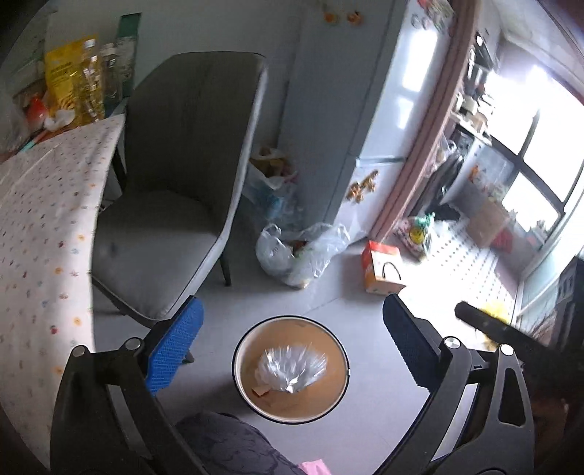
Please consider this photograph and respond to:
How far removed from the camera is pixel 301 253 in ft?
3.13

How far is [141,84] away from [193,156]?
0.33 meters

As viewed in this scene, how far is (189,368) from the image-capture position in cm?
65.5

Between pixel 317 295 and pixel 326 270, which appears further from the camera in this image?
pixel 326 270

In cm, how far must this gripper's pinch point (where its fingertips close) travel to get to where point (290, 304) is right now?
86.7

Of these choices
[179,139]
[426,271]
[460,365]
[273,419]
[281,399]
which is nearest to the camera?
[460,365]

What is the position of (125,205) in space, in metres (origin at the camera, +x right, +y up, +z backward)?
(-0.526, 0.088, -0.561)

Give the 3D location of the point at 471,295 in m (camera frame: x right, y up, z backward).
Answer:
(1.277, -0.442, -1.178)

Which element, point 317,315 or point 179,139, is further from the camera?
point 317,315

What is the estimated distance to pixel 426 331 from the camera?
0.240ft

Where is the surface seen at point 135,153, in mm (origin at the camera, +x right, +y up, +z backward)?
(-508, 260, -566)

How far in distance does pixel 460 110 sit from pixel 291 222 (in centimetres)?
167.5

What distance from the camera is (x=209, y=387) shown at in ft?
2.05

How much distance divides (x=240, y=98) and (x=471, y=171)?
2618 millimetres

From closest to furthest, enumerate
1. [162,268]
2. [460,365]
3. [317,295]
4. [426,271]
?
[460,365] → [162,268] → [317,295] → [426,271]

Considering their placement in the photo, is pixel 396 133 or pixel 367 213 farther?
pixel 367 213

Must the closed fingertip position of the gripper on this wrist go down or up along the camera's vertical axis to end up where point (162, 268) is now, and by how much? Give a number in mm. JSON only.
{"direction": "down", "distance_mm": 47}

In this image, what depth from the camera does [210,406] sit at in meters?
0.57

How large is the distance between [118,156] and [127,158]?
0.478 ft

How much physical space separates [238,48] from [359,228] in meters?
1.09

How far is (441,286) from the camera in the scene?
1.19 meters

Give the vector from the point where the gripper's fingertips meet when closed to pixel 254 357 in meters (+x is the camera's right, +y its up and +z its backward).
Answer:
(-0.098, -0.291, -0.395)

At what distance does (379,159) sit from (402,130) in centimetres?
17.6

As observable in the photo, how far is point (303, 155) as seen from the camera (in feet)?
3.36

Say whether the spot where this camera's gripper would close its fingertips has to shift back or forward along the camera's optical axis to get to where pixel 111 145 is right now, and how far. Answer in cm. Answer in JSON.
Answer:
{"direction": "forward", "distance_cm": 14.6}

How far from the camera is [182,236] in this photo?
1.770ft

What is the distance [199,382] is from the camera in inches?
24.71
